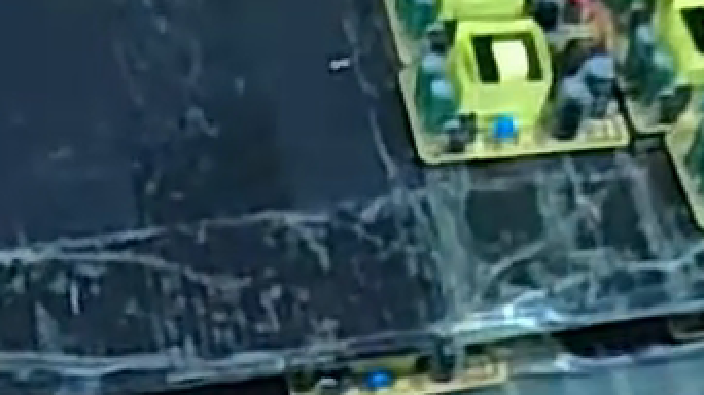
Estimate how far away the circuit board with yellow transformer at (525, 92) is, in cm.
44.8
